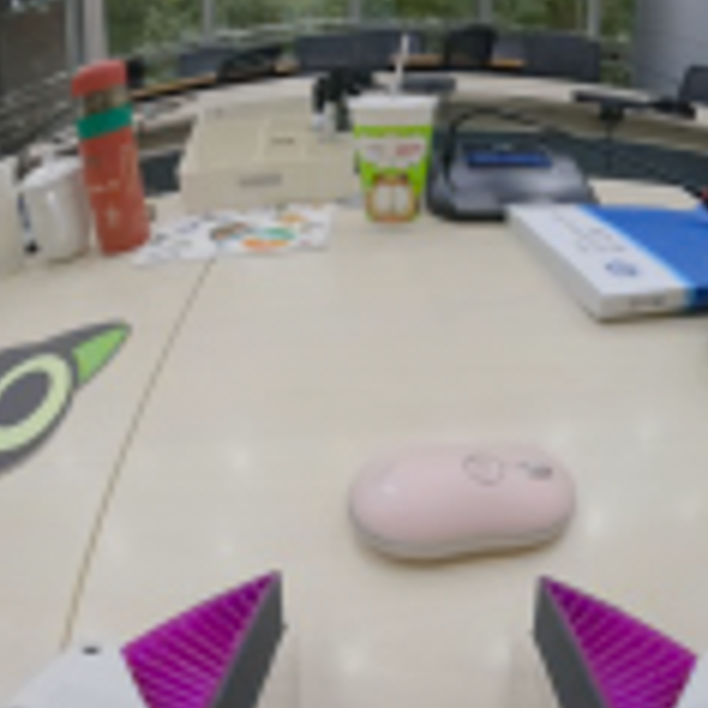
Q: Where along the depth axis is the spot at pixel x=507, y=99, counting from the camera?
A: 1.493 metres.
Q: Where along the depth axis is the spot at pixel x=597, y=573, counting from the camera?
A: 0.204 metres.
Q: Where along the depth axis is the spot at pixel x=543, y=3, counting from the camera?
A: 4.251 metres.
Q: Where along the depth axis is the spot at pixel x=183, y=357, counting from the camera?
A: 0.366 metres.
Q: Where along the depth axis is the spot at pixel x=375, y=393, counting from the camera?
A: 0.320 metres.
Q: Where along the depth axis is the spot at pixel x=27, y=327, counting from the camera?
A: 0.433 metres.
